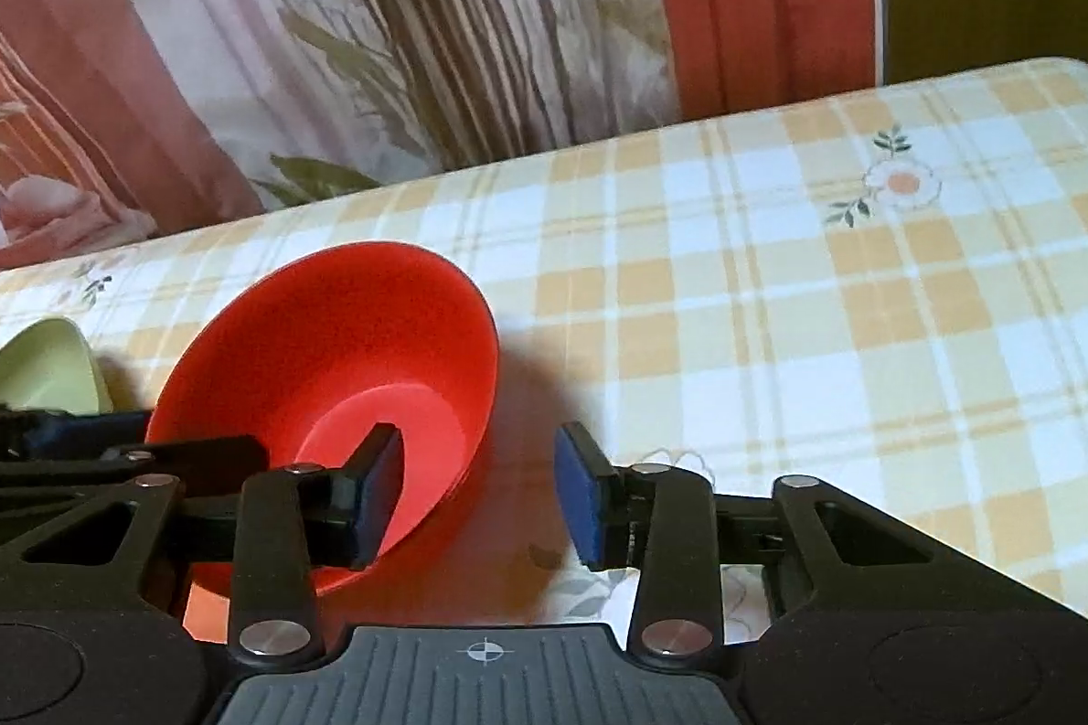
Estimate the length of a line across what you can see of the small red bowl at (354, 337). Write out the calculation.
Actual span: about 8.4 cm
Edges: (221, 312), (481, 442)
Apparent span = sqrt((481 - 221)^2 + (442 - 312)^2) = 291 px
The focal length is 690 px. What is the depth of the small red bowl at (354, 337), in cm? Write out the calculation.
Distance from the camera = focal length * actual span / apparent span = 690 * 8.4 / 291 = 19.9 cm
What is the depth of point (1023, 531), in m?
0.13
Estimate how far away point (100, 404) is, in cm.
24.8
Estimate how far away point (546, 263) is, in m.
0.26
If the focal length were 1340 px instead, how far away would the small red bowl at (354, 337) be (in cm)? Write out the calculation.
Distance from the camera = focal length * actual span / apparent span = 1340 * 8.4 / 291 = 38.7 cm
